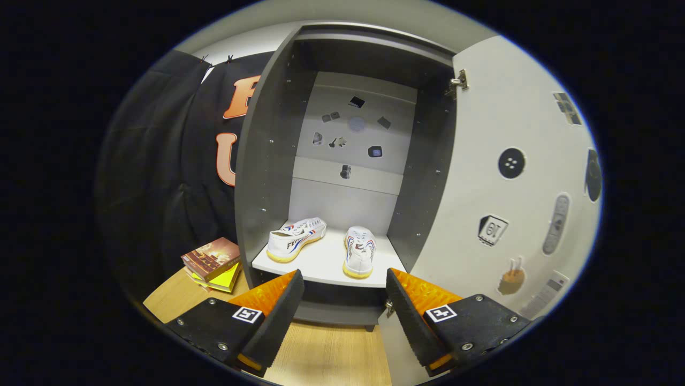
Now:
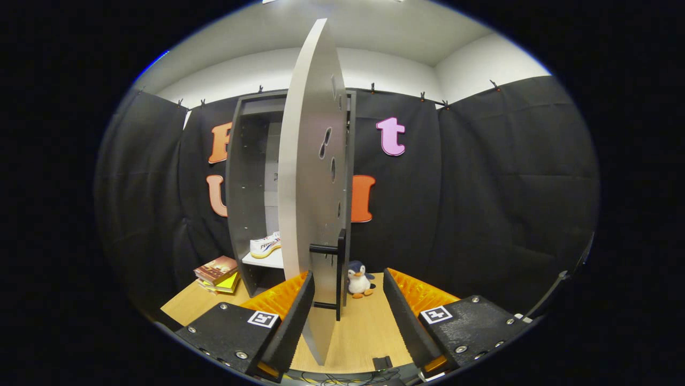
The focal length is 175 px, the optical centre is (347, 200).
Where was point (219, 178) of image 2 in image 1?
[233, 136]
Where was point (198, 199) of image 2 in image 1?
[203, 162]
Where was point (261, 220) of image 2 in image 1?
[284, 196]
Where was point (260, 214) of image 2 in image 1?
[284, 187]
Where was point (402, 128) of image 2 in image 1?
hidden
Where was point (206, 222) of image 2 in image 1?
[208, 190]
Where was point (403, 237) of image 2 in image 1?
hidden
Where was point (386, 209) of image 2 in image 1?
hidden
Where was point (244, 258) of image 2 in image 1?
[255, 260]
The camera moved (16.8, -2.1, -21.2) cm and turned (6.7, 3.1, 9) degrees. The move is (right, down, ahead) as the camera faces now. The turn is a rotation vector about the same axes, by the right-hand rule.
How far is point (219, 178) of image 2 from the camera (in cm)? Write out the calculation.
In image 1: (233, 136)
Lens distortion: too large to triangulate
Depth ~ 89.1 cm
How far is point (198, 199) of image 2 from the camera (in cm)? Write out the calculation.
In image 1: (203, 162)
Lens distortion: too large to triangulate
Depth ~ 88.5 cm
